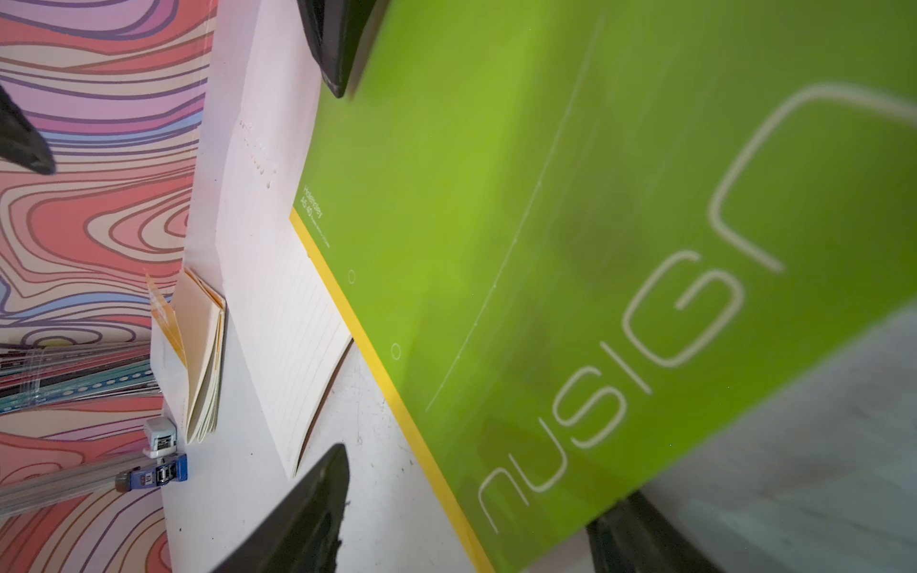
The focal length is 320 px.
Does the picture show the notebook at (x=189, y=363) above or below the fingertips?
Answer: above
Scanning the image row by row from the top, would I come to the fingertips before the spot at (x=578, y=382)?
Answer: no
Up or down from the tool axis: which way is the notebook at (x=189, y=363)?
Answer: down
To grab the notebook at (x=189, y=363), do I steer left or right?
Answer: left
